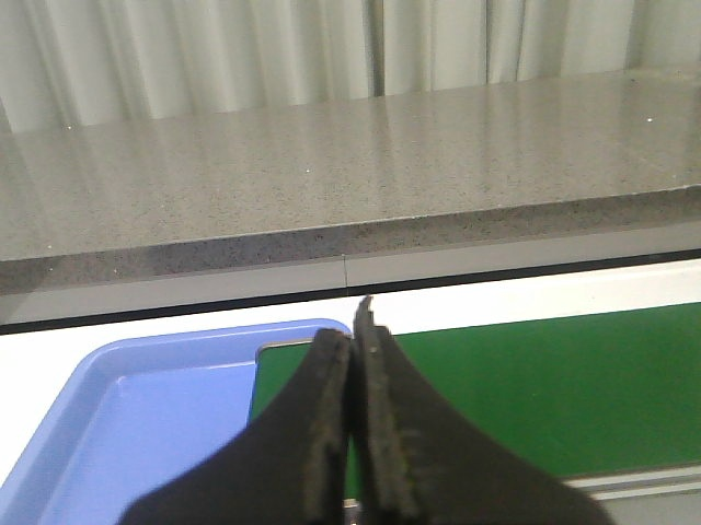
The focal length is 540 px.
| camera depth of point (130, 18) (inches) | 42.0 |
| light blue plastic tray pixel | (133, 416) |
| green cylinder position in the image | Not in frame |
